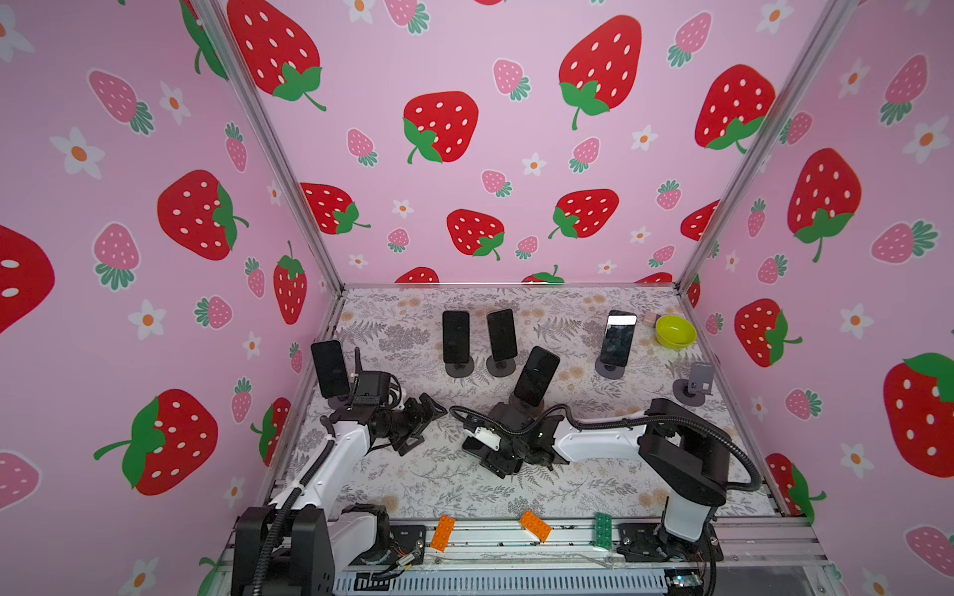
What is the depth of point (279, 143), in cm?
89.3
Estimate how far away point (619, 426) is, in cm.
54.4
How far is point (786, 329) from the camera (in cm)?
83.5
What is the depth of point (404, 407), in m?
0.784
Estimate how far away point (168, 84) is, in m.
0.616
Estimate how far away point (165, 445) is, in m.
0.616
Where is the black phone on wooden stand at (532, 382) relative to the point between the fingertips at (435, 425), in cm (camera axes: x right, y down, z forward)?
24.8, -7.1, 17.0
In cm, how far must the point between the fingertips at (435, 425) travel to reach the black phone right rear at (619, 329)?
53.5
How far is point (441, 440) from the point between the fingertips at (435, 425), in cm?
7.1
